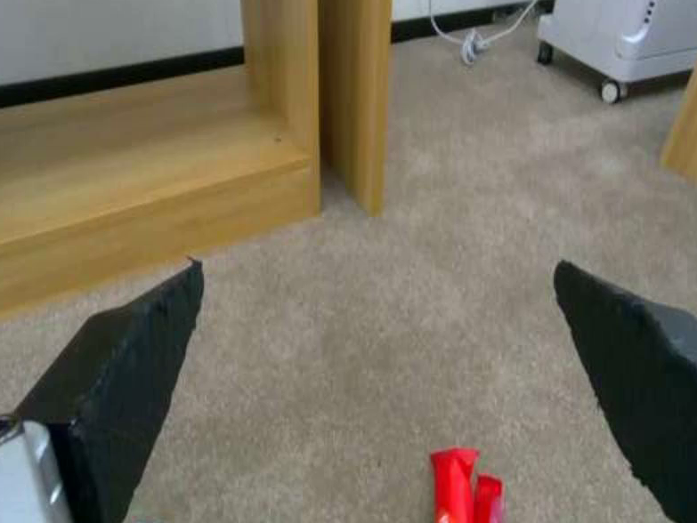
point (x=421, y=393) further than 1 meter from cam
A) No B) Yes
A) No
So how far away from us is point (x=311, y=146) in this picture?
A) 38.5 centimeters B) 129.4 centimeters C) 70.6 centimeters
C) 70.6 centimeters
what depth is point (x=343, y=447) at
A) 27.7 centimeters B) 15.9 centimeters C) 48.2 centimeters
C) 48.2 centimeters
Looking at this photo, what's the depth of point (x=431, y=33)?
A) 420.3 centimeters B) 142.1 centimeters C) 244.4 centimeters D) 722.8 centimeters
B) 142.1 centimeters
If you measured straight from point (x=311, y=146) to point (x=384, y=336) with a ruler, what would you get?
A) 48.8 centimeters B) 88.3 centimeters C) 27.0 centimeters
C) 27.0 centimeters
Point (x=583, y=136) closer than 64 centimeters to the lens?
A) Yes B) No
B) No
